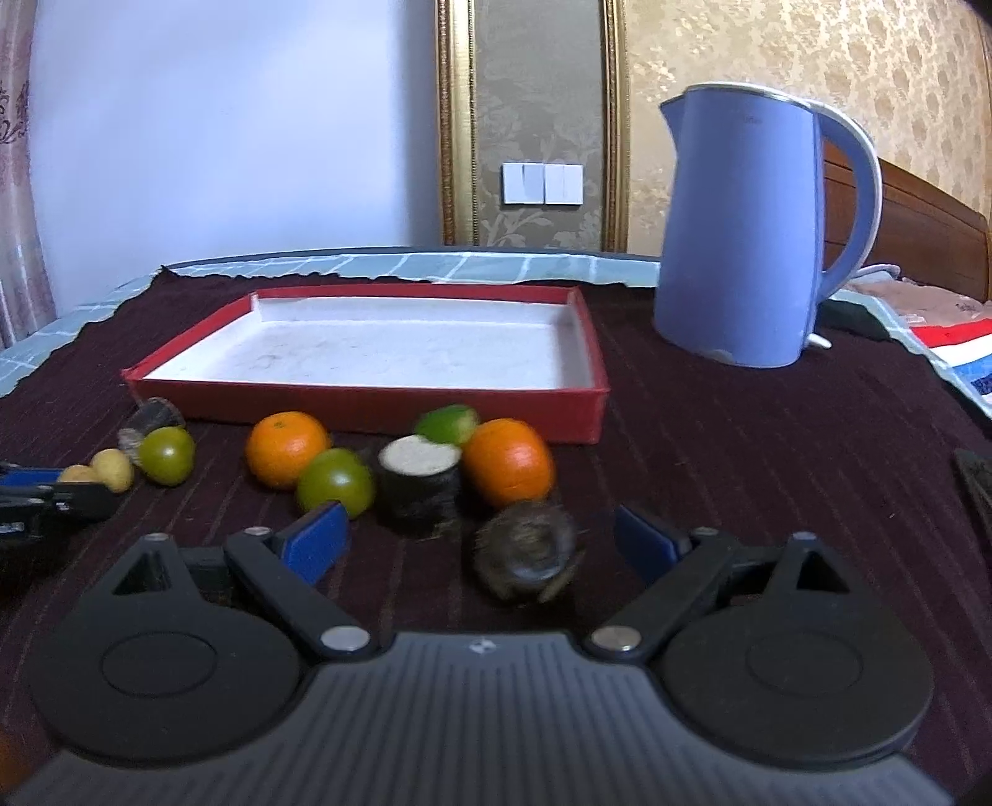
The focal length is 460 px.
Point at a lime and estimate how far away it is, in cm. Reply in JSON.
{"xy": [446, 423], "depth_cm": 21.4}
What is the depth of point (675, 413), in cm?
27.1
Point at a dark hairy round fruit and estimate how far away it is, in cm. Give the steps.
Pixel: (527, 552)
Edge pixels: (471, 554), (581, 550)
Apparent size = sqrt((581 - 471)^2 + (554 - 550)^2) = 110 px
Real size: about 4.1 cm
Depth = focal length * real size / apparent size = 460 * 4.1 / 110 = 17.1 cm
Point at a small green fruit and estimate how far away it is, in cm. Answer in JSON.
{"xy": [335, 483], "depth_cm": 18.9}
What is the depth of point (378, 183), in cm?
96.7
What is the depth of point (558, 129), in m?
0.860
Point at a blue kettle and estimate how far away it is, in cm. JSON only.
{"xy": [744, 235], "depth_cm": 29.9}
